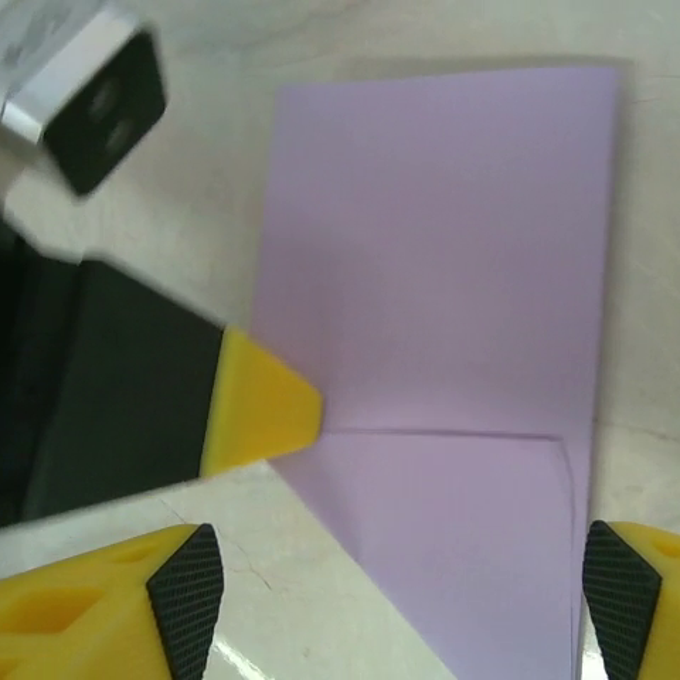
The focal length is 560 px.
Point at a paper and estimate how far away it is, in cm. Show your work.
Pixel: (429, 286)
Endpoints: (405, 615), (444, 77)
Span in pixels = sqrt((444 - 405)^2 + (615 - 77)^2) = 539 px
True span ≈ 17.8 cm
Distance = focal length * true span / span in pixels = 560 * 17.8 / 539 = 18.5 cm
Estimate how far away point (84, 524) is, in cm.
28.0
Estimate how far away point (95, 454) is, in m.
0.117
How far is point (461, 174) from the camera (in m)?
0.180
